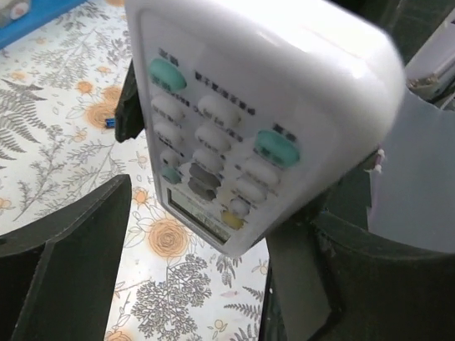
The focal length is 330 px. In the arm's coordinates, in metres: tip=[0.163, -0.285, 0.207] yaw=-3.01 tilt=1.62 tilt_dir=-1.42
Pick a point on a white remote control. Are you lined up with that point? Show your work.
White remote control: at (270, 88)
Spot straight below the gripper: (137, 304)
Error right in the image ≈ -0.012 m (measured parallel to the ground, though from here the point appears right of the landing spot)
Error up in the image ≈ -0.047 m (measured parallel to the ground, though from here the point appears above the landing spot)
Image right, in the arm's axes = (cos(yaw), sin(yaw)) = (cos(-3.01), sin(-3.01)) = (-0.991, -0.131)
Image up, in the arm's axes = (-sin(yaw), cos(yaw)) = (0.131, -0.991)
Move = error right × image right + error up × image up = -0.012 × (-0.991, -0.131) + (-0.047) × (0.131, -0.991) = (0.006, 0.048) m
Goal = tip + move = (0.163, -0.285) + (0.006, 0.048) = (0.169, -0.237) m
Length of the move = √(0.006² + 0.048²) = 0.048 m
Lined up (within 0.02 m)? 0.048 ≥ 0.02, so no
